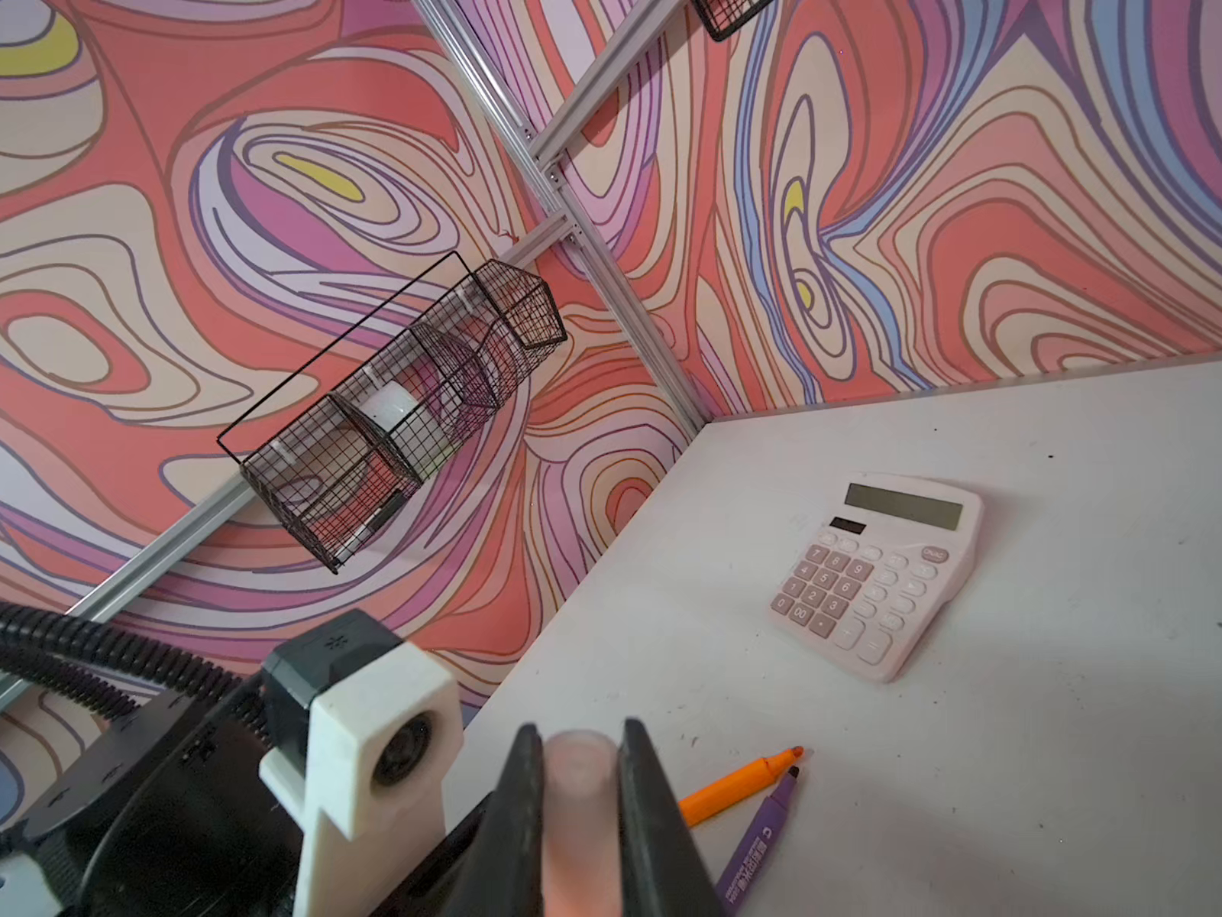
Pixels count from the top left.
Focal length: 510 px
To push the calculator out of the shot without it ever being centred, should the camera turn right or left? left
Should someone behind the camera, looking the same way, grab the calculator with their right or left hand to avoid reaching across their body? right
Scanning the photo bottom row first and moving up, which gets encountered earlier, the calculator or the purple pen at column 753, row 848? the purple pen
